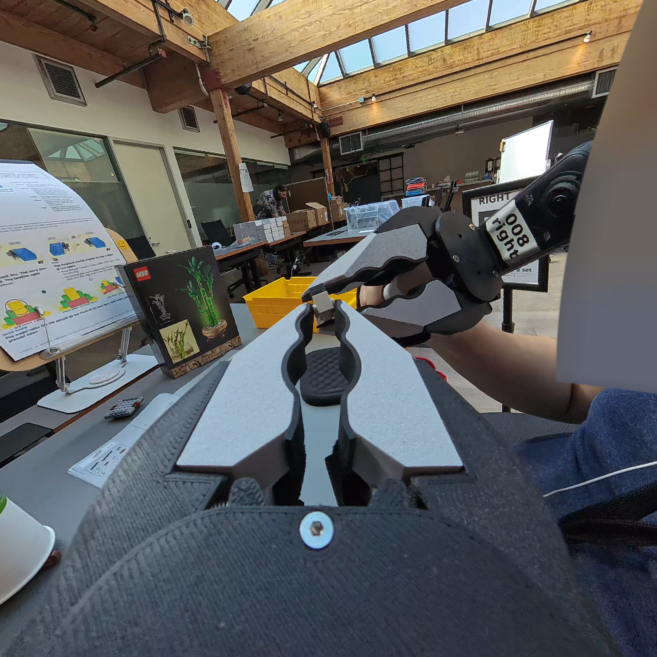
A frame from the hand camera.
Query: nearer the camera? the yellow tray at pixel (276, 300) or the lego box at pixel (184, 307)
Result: the lego box
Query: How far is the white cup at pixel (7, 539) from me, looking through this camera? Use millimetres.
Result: 273 mm
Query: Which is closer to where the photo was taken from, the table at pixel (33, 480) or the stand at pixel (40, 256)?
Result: the table
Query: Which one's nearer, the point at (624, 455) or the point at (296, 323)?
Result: the point at (296, 323)
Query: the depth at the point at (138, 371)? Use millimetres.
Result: 699 mm
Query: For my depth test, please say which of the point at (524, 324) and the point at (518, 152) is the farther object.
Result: the point at (518, 152)
